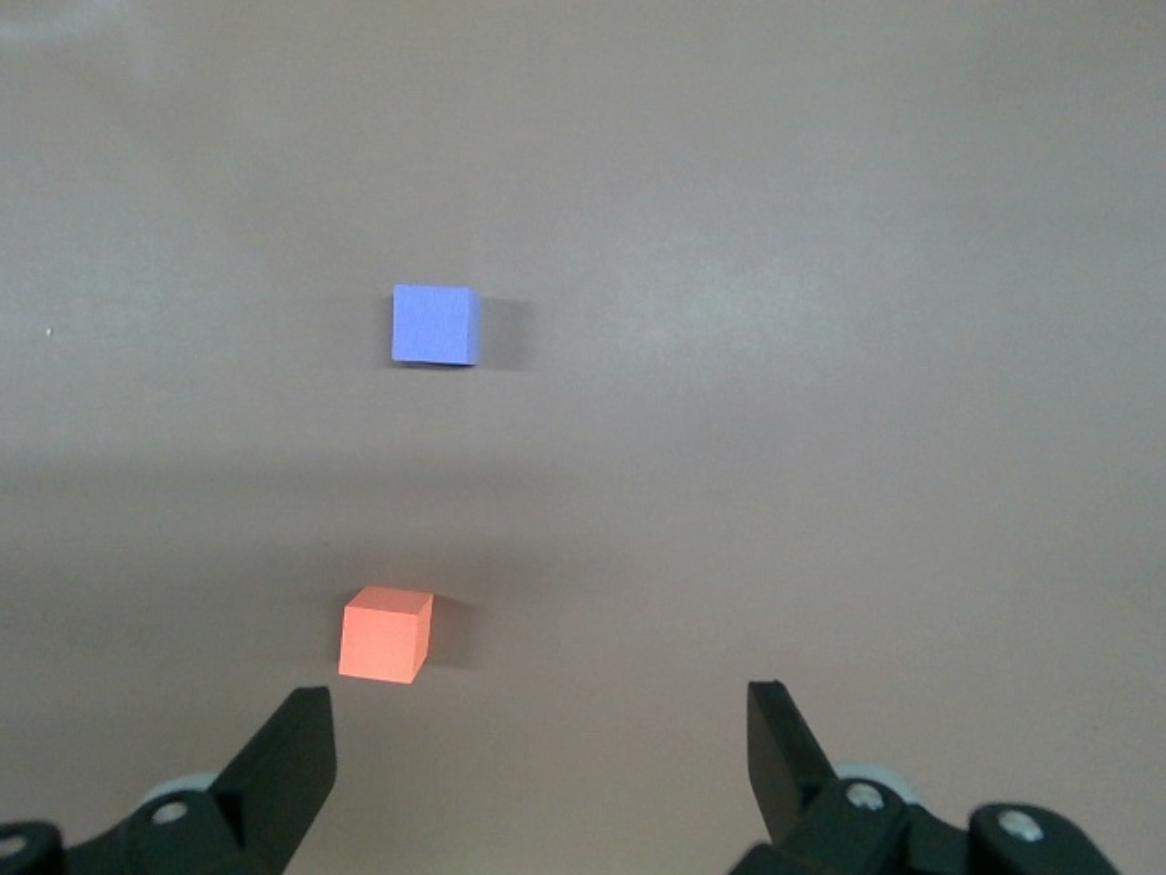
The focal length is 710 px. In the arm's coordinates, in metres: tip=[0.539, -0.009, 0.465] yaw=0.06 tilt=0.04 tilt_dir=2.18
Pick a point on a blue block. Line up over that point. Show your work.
Blue block: at (434, 318)
Going straight down, the gripper lands at: (581, 464)
Gap right in the image ≈ -0.112 m
Gap up in the image ≈ 0.124 m
Image right, in the arm's axes = (cos(yaw), sin(yaw)) = (cos(0.06), sin(0.06)) = (0.998, 0.060)
Image up, in the arm's axes = (-sin(yaw), cos(yaw)) = (-0.060, 0.998)
Move = gap right × image right + gap up × image up = -0.112 × (0.998, 0.060) + 0.124 × (-0.060, 0.998) = (-0.119, 0.117) m
Target = tip + move = (0.539, -0.009) + (-0.119, 0.117) = (0.420, 0.108) m
Length of the move = √((-0.119)² + 0.117²) = 0.167 m
Lined up before moving (within 0.02 m)? 0.167 ≥ 0.02, so no
